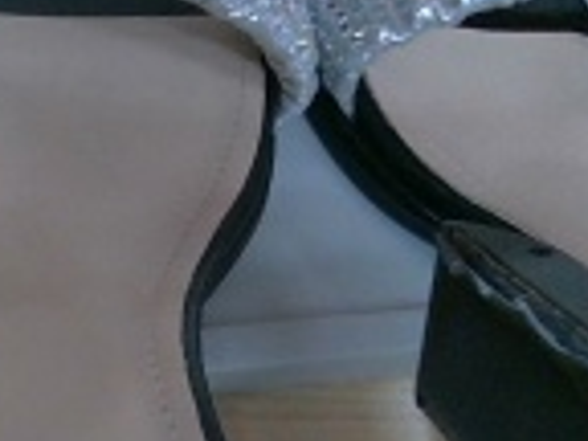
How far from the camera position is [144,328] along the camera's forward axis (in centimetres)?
13.8

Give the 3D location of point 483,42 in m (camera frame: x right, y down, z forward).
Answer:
(0.042, -0.041, 0.228)

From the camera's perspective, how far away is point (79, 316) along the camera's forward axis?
135mm

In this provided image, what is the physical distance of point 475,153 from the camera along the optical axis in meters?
0.207

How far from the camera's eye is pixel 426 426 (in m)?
0.194

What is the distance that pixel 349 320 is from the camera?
0.186m

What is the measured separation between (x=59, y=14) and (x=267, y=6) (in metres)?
0.041

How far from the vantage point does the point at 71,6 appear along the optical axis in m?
0.175

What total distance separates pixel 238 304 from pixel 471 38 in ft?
0.301

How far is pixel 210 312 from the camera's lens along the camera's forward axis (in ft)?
0.571

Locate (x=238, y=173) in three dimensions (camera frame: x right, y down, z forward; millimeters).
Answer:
(-11, -9, 174)

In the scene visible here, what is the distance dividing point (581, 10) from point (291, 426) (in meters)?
0.134

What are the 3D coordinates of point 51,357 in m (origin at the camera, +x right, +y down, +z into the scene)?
(-0.036, 0.020, 0.127)

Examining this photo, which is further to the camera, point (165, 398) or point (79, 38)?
point (79, 38)

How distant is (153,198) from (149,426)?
0.164ft

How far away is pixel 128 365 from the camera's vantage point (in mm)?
131

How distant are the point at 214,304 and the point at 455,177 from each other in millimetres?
60

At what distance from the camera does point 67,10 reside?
0.175 m

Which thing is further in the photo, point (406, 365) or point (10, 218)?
point (406, 365)

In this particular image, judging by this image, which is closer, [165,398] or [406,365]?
[165,398]
